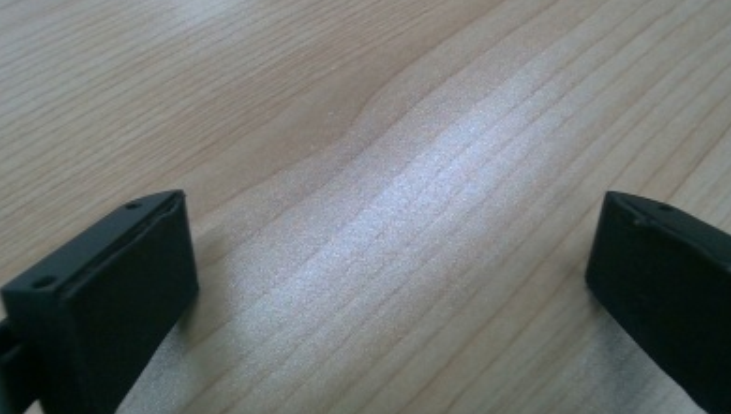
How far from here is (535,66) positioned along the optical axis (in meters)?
0.122

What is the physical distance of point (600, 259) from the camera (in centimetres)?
8.3

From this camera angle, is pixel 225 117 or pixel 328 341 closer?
pixel 328 341

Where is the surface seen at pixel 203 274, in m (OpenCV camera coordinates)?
(-0.039, 0.016, 0.097)

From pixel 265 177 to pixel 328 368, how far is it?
0.050 metres

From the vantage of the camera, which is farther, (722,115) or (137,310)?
(722,115)

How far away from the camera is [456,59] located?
4.85 inches

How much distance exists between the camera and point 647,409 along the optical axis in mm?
86

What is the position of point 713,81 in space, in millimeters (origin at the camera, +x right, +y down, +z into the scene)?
(104, -38, 121)

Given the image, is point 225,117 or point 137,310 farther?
point 225,117

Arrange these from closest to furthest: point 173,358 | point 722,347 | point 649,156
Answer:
point 722,347 < point 173,358 < point 649,156

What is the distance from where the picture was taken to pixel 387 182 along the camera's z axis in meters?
0.107

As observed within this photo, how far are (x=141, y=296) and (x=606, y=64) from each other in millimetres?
137

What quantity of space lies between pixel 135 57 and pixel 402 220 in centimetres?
9.4

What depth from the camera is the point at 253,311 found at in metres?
0.093

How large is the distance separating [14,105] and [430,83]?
119mm

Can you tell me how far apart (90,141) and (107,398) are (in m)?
0.078

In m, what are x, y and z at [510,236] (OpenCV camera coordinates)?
(0.036, 0.008, 0.101)

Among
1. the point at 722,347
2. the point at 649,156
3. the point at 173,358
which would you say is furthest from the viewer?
the point at 649,156

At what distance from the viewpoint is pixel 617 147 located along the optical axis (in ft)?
0.367

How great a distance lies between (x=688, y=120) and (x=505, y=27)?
60 mm

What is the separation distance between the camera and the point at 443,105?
0.382ft

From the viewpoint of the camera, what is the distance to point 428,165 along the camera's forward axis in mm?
109
